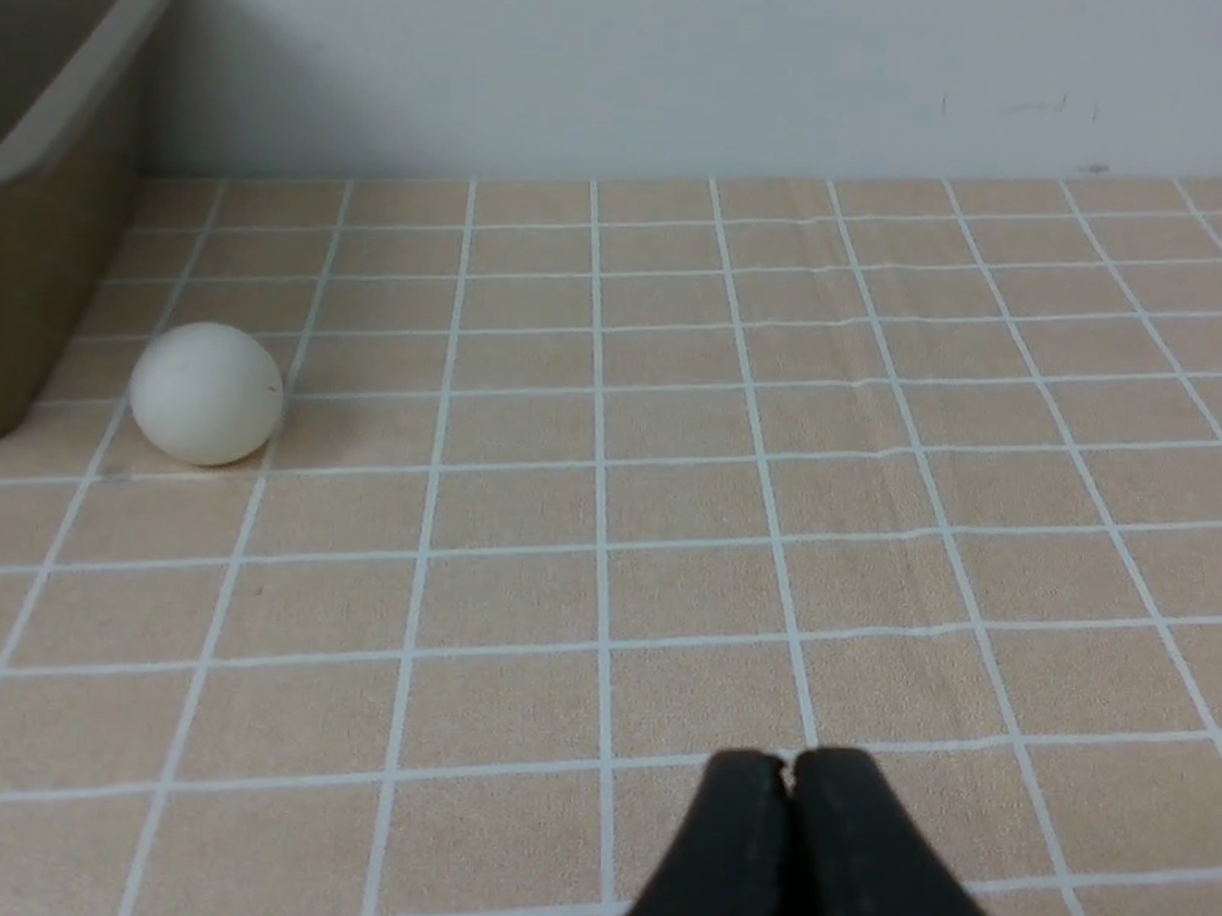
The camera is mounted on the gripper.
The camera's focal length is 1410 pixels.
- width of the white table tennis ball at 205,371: 40 millimeters.
